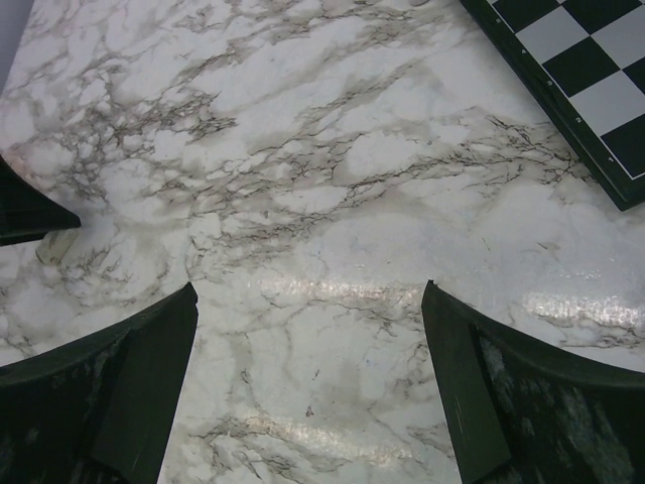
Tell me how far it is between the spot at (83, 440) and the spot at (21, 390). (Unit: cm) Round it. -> 2 cm
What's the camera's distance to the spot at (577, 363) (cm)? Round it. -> 8 cm
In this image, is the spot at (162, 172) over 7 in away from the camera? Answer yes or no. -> yes
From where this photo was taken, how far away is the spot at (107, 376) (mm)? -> 88 mm
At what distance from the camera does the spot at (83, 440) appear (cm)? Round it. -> 8 cm
